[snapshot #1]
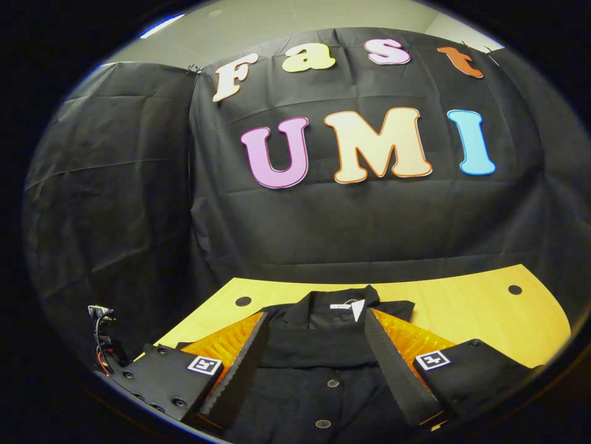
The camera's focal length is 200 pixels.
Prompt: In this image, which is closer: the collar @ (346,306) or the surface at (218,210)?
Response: the collar @ (346,306)

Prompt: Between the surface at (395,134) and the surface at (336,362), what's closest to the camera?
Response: the surface at (336,362)

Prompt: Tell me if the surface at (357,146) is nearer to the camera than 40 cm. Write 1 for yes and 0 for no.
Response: 0

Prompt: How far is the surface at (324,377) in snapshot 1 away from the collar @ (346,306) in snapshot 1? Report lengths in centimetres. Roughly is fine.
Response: 24 cm

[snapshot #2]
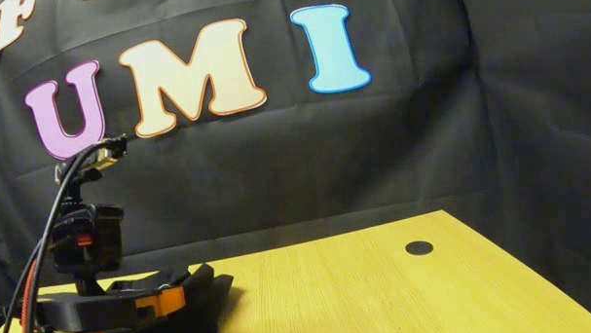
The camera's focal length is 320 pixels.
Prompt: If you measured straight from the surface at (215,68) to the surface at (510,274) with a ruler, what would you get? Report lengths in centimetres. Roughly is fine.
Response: 83 cm

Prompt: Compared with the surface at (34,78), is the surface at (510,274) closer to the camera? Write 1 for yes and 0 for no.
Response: 1

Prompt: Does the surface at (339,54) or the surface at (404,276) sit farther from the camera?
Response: the surface at (339,54)

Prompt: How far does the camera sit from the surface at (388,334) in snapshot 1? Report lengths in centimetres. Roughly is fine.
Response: 9 cm

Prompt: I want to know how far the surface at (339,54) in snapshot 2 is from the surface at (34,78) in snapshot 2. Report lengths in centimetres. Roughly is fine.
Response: 93 cm

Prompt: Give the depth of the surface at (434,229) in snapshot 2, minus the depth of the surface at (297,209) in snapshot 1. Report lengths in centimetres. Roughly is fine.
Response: -19 cm

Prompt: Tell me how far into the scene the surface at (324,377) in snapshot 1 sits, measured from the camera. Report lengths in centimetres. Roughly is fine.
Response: 23 cm

